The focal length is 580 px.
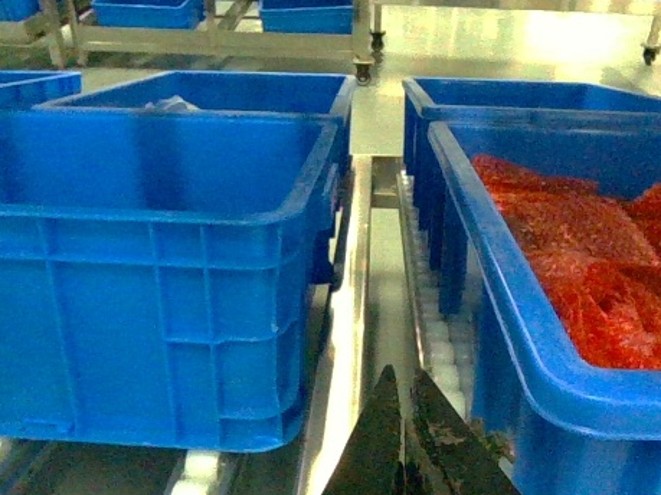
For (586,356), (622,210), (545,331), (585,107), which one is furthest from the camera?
(585,107)

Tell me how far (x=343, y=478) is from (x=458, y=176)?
360 millimetres

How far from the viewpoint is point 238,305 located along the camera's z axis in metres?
0.33

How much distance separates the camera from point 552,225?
51.1 cm

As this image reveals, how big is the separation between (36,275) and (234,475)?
180 millimetres

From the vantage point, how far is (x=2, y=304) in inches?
13.50

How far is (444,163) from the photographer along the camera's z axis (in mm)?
478

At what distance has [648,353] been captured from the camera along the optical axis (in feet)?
0.94

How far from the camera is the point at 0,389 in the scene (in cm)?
37.1

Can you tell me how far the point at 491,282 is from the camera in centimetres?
26.2

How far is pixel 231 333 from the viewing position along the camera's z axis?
34.2 centimetres

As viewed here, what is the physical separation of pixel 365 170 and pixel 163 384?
2.156 ft

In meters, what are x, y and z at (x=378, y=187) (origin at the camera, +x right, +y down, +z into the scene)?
(0.087, -0.110, 1.065)

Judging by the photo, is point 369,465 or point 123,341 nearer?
point 369,465

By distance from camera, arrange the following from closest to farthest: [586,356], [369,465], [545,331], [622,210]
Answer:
[369,465] → [545,331] → [586,356] → [622,210]

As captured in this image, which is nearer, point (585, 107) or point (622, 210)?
point (622, 210)

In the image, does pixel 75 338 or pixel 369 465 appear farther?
pixel 75 338

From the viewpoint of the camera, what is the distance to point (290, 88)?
3.468 feet

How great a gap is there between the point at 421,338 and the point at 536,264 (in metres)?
0.16

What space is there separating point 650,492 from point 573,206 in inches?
15.20

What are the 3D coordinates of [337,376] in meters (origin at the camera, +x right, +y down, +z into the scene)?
(0.005, 0.096, 0.429)

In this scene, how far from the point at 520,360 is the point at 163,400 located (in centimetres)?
24.0

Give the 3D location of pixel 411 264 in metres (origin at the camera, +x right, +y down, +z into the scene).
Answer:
(0.098, 0.020, 0.706)
